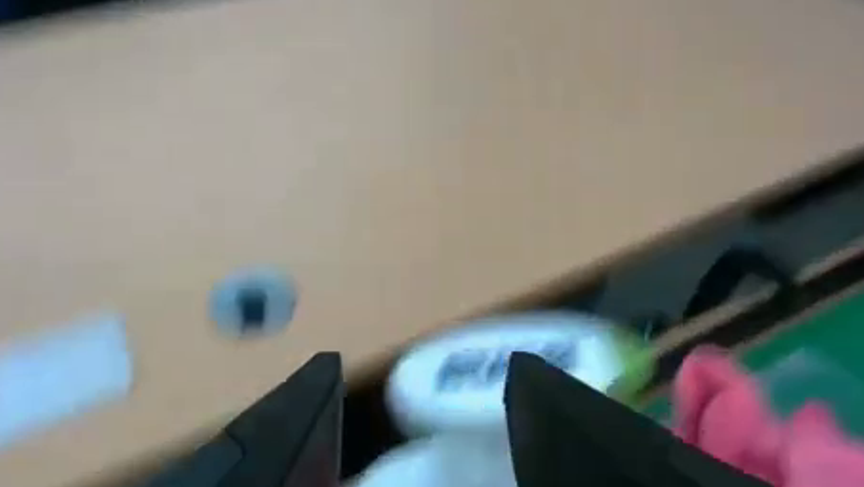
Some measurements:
Question: What translation, sideways and vertical only, points the jaws at the pink towel located at x=849, y=476, in millimetres? Roughly is fine.
Answer: right by 274 mm, then down by 173 mm

Question: How far forward until the jaws are level with the pink towel located at x=849, y=476, in millimetres? Roughly is fine.
Answer: 194 mm

